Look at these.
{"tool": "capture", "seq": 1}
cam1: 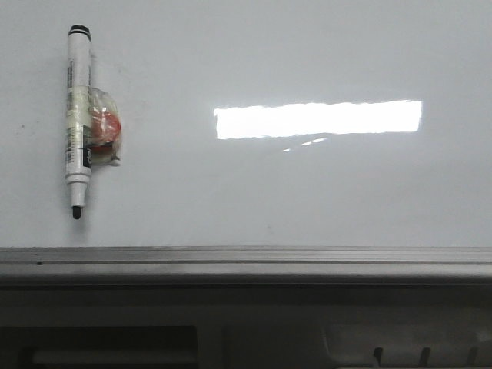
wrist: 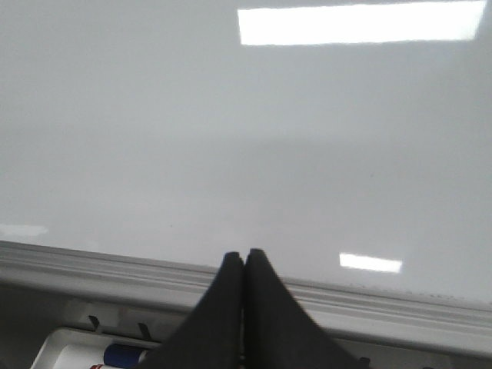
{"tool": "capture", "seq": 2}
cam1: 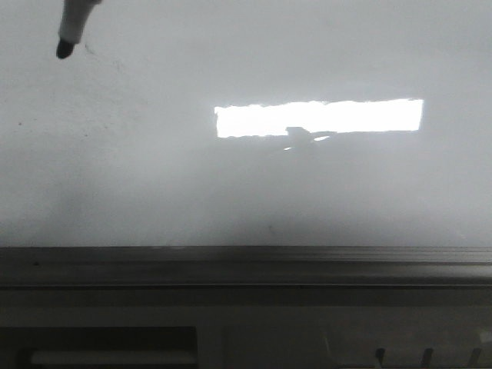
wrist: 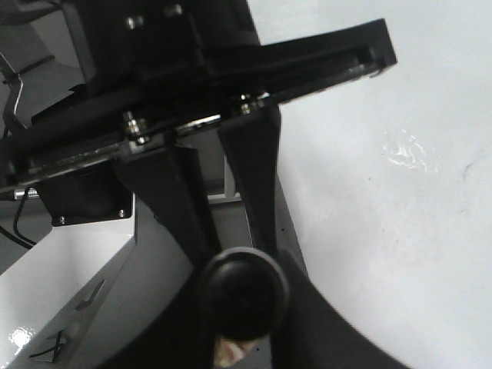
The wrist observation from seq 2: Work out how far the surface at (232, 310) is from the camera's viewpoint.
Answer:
~8cm
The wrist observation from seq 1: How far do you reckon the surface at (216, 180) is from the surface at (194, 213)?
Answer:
~2cm
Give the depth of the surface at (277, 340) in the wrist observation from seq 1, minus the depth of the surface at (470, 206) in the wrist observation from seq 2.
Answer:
-20cm
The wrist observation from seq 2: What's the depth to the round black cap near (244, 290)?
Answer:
~8cm
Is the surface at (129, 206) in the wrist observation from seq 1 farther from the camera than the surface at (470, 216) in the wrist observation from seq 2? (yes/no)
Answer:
no
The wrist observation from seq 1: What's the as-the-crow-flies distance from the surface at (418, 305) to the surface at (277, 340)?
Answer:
~11cm
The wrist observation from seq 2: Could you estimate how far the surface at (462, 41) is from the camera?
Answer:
~32cm
